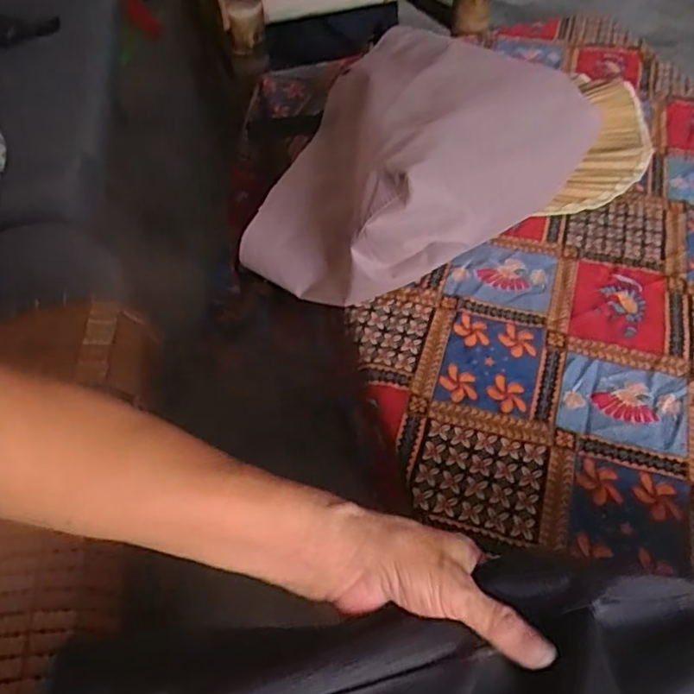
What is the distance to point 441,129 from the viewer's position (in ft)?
1.729

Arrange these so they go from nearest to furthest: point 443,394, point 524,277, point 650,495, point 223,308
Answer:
point 650,495, point 443,394, point 524,277, point 223,308

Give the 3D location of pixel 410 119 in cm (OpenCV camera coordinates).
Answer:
(5.7, -20.3, 55.6)

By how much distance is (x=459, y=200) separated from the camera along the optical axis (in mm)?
521

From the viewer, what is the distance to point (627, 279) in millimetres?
651

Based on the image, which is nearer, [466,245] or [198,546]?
[198,546]

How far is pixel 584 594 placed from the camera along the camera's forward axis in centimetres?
32.3

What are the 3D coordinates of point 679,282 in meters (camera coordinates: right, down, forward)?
(0.346, -0.067, 0.646)

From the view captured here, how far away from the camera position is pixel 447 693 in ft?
0.997

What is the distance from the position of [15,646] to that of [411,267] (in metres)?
0.437

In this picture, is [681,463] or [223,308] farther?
[223,308]

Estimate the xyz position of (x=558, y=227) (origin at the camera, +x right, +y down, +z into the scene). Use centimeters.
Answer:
(24.0, -13.5, 70.3)

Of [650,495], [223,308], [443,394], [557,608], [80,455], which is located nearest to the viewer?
[80,455]

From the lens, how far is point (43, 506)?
29.6cm

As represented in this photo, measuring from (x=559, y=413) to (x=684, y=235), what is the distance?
296 millimetres

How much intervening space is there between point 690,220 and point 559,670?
1.887 ft

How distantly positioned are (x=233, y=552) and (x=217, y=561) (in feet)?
0.033

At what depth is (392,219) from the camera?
523 millimetres

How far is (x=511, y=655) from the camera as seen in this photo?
0.313 m

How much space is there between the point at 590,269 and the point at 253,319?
591 mm

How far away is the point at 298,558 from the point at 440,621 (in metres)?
0.082

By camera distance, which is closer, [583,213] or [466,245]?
[466,245]

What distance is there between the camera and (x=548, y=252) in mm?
681
